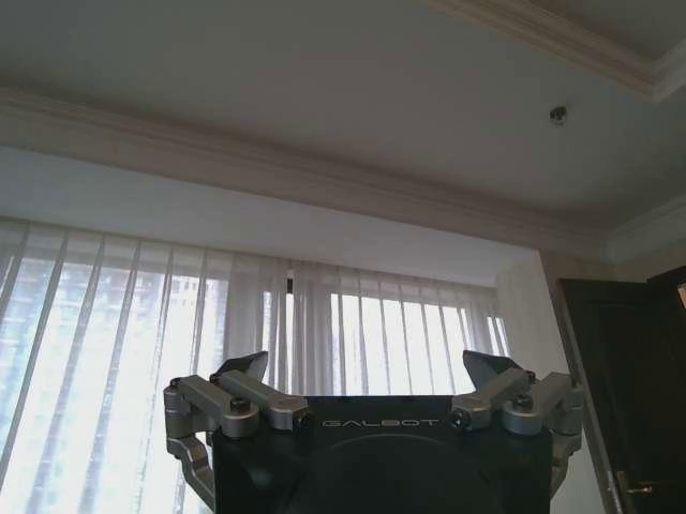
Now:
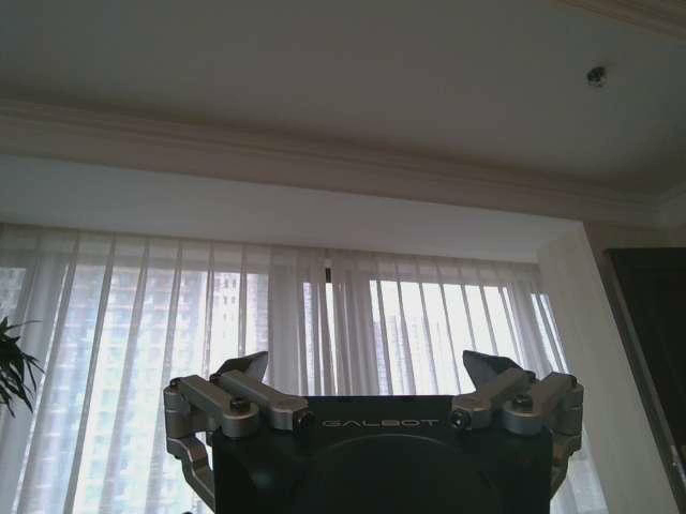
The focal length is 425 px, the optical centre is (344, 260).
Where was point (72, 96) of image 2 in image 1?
[34, 81]
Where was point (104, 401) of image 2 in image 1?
[42, 402]
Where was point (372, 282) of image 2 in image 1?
[334, 295]
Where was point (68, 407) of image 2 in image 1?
[1, 407]
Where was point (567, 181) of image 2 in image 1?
[527, 211]
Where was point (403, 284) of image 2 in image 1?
[364, 299]
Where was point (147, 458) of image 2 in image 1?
[83, 466]
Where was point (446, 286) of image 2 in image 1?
[406, 304]
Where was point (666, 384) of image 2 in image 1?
[605, 411]
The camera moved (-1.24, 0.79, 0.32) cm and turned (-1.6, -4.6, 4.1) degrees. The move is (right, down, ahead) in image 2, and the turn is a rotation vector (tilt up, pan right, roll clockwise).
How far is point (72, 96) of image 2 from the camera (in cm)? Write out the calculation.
Same point in image 1: (34, 81)
Lens distortion: small
Without the rotation = (34, 81) rotated by (1.6, 4.6, -4.1) degrees = (69, 98)
Parallax in x = 69 - 72 = -3 px, too small to triangulate
Estimated depth ≈ 170.8 cm
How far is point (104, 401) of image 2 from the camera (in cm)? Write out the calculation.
Same point in image 1: (42, 402)
Lens distortion: small
Without the rotation = (42, 402) rotated by (1.6, 4.6, -4.1) degrees = (103, 401)
Parallax in x = 103 - 104 = -1 px, too small to triangulate
Estimated depth ≈ 214.2 cm
